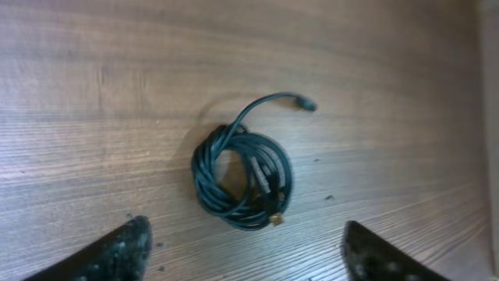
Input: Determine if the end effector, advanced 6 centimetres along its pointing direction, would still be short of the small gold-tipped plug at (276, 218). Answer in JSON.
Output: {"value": true}
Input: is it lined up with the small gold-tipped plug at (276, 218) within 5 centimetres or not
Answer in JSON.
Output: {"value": false}
